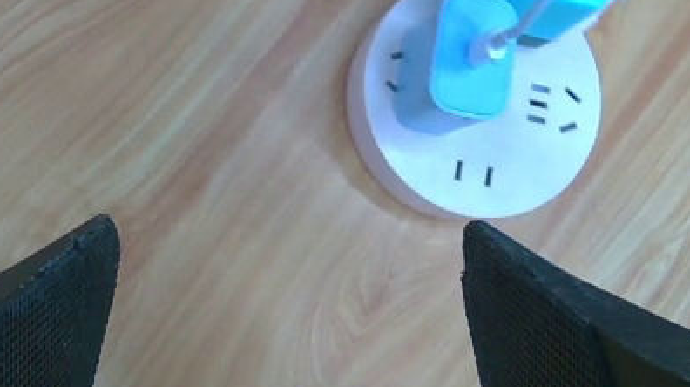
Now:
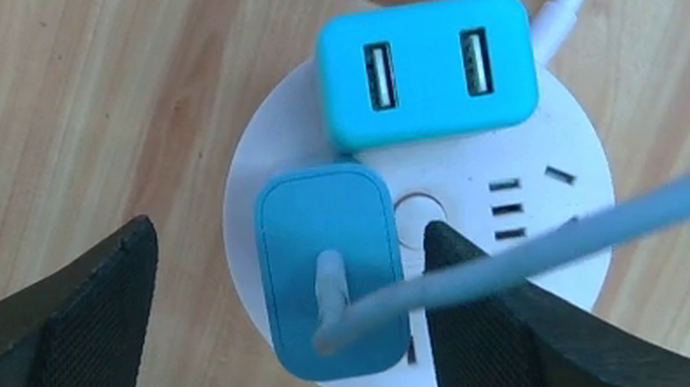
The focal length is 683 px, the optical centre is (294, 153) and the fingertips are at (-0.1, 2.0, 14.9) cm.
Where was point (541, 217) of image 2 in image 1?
[555, 115]
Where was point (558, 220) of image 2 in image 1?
[564, 122]
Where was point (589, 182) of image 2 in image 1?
[588, 105]
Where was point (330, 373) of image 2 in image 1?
[460, 97]
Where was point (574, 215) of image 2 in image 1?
[574, 121]
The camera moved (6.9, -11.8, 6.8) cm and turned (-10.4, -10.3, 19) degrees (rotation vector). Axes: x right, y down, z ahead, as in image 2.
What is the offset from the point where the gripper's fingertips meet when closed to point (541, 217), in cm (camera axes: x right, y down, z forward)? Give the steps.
In image 1: (555, 115)
Lens distortion: small
Corrected for the turn = (555, 115) rotated by (10.4, 10.3, -19) degrees = (667, -137)
Shift in y = -137 - 217 = -354 px
Pixels from centre = -137 - 153 = -290 px
Depth = (focal length * move down - pixels from centre * move ahead) / shift = (683 * (-11.8) - (-290) * 6.8) / (-354) = (-8059.4 - (-1972)) / (-354) = -6087.4 / (-354) = 17.2 cm
Right of the camera = (x - centre x) * depth / focal length = (541 - 294) * 17.2 / 683 = 6.2 cm
Down from the camera = (y - centre y) * depth / focal length = (217 - 153) * 17.2 / 683 = 1.6 cm
From the fingertips = (right, down, depth) - fingertips = (6.2, 1.6, 17.2) - (-0.1, 2.0, 14.9) = (6.3, -0.4, 2.3) cm
Would the fingertips close on that exact spot? no
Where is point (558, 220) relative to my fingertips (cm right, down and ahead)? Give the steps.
In image 1: (564, 122)
Lens distortion: small
Corrected for the turn = (564, 122) rotated by (10.4, 10.3, -19) degrees = (680, -133)
Shift in y = -133 - 220 = -353 px
Pixels from centre = -133 - 153 = -286 px
Depth = (focal length * move down - pixels from centre * move ahead) / shift = (683 * (-11.8) - (-286) * 6.8) / (-353) = (-8059.4 - (-1944.8)) / (-353) = -6114.6 / (-353) = 17.3 cm
Right of the camera = (x - centre x) * depth / focal length = (558 - 294) * 17.3 / 683 = 6.7 cm
Down from the camera = (y - centre y) * depth / focal length = (220 - 153) * 17.3 / 683 = 1.7 cm
From the fingertips = (right, down, depth) - fingertips = (6.7, 1.7, 17.3) - (-0.1, 2.0, 14.9) = (6.8, -0.3, 2.4) cm
Would the fingertips close on that exact spot? no
